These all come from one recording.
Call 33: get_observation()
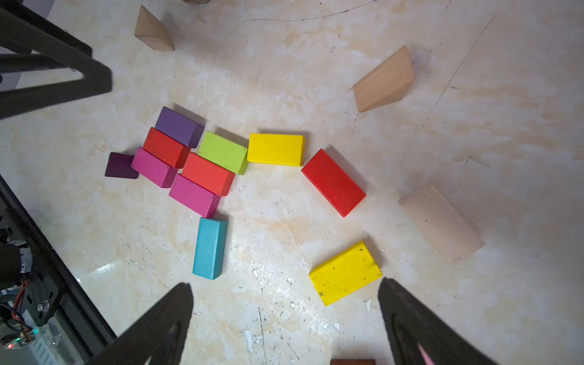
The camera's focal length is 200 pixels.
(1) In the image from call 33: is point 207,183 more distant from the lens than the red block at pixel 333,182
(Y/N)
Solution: Y
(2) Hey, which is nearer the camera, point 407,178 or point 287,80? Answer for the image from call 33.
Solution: point 407,178
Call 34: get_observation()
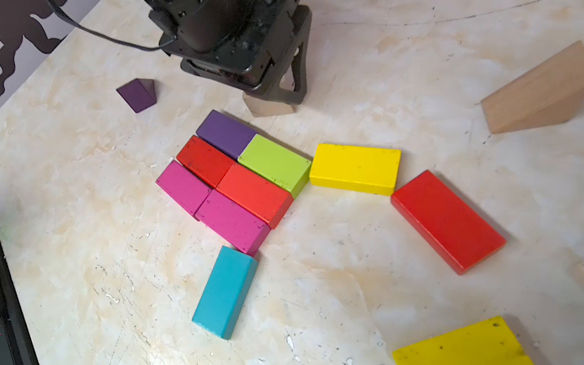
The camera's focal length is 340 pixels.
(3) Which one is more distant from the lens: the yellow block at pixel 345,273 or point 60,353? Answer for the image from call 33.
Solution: point 60,353
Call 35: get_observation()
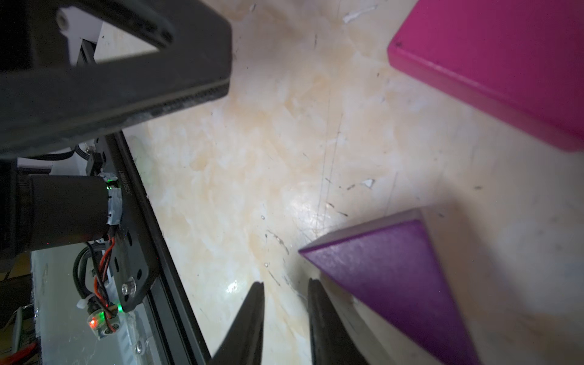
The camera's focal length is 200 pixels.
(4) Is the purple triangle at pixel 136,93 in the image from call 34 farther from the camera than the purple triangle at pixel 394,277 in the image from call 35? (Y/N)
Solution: Y
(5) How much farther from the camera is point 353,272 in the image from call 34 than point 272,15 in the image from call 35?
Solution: 5.2 inches
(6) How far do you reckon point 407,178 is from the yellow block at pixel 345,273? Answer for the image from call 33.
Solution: 4.1 inches
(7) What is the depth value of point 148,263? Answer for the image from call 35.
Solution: 7.0 inches
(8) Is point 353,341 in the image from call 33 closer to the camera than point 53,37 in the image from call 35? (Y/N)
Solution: N
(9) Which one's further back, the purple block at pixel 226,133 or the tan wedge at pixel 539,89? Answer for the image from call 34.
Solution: the purple block
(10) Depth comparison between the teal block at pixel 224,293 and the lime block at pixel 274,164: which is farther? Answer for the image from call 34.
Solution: the lime block
